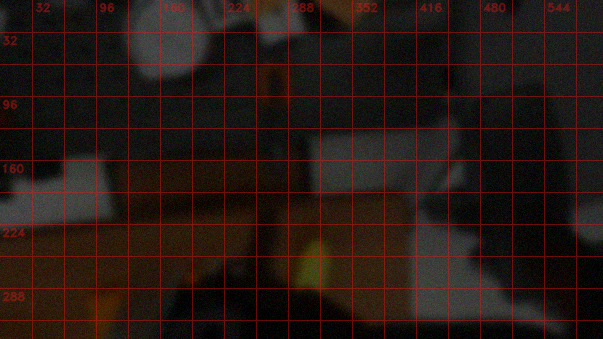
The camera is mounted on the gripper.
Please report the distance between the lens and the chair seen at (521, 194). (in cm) 47.3 cm
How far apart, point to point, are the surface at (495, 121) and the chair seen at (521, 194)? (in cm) 8.9 cm
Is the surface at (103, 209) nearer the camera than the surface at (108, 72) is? no
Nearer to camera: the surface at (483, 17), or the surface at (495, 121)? the surface at (495, 121)
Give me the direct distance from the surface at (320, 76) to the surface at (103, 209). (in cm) 98.2 cm
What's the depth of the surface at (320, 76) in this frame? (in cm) 45.8 cm
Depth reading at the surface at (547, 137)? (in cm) 46.6 cm
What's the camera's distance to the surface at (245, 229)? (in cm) 47.0 cm
